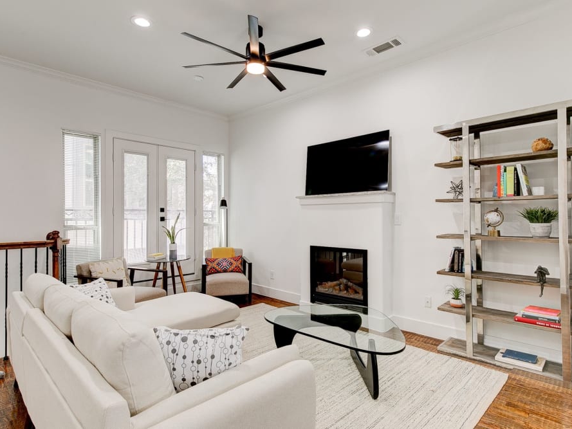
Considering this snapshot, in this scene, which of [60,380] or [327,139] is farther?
[327,139]

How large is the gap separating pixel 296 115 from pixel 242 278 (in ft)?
7.94

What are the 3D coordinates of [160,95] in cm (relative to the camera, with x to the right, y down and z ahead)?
(-179, -170, 481)

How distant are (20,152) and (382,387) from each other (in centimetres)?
438

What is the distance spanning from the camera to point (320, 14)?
2.87 metres

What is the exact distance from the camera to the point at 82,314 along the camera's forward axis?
144cm

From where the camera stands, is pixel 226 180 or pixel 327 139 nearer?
pixel 327 139

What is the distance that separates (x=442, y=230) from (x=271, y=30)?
256 centimetres

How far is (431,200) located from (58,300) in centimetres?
323

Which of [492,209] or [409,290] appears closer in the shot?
[492,209]

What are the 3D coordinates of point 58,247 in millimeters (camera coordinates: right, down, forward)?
(-2282, 329, 3374)

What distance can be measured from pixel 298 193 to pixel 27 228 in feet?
10.7

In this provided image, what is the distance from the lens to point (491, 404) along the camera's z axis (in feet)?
7.27

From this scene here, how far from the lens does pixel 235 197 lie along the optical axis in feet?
18.8

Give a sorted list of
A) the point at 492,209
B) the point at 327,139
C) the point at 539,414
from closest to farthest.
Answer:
1. the point at 539,414
2. the point at 492,209
3. the point at 327,139

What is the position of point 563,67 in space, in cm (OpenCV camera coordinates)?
(228, -120, 272)

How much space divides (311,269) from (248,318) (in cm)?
97

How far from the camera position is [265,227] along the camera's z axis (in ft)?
17.1

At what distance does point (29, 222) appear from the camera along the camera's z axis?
3841 mm

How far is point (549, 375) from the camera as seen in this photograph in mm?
2521

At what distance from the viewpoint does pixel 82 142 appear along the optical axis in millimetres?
4305

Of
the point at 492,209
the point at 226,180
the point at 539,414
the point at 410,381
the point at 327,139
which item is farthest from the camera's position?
the point at 226,180

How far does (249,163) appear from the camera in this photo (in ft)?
18.0
